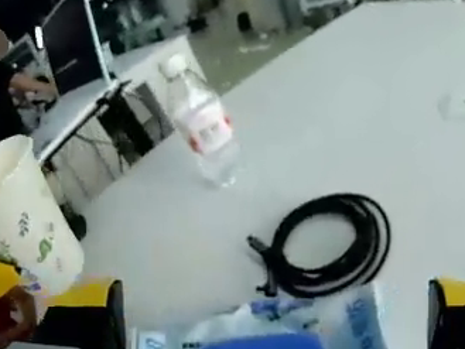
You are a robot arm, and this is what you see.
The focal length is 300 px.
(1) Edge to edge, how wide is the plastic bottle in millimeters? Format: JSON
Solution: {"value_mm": 58}
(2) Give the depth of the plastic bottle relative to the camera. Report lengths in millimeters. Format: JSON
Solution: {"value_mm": 311}
